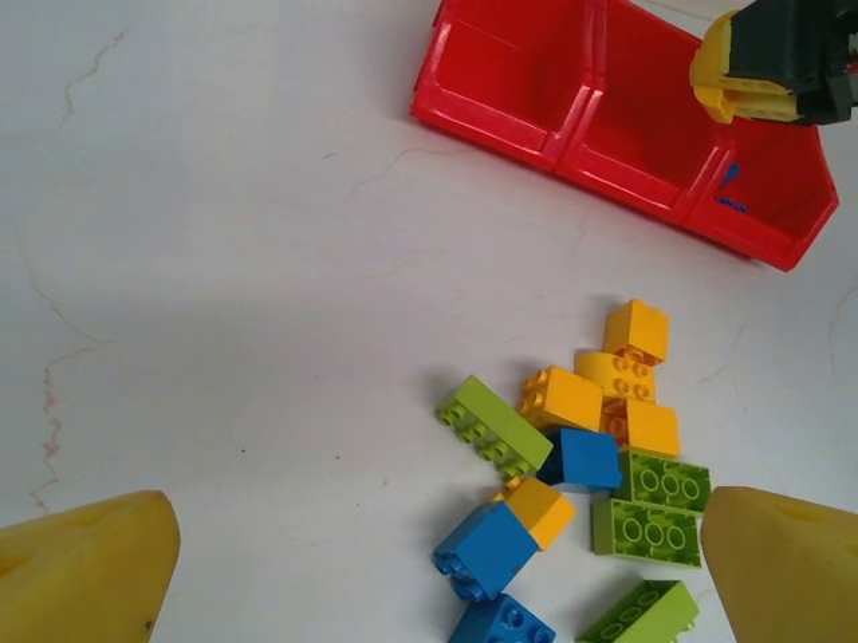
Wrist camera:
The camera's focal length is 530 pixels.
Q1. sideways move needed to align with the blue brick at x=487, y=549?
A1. right by 27 millimetres

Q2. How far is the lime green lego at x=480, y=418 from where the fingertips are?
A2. roughly 206 millimetres

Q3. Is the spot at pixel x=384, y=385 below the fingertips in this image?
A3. no

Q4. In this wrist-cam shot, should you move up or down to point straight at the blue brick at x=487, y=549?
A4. down

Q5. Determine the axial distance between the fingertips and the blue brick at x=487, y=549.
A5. roughly 121 millimetres

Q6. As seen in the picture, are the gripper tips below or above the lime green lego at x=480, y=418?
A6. below

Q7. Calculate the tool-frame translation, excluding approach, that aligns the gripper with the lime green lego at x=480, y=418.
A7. right by 26 millimetres, down by 106 millimetres

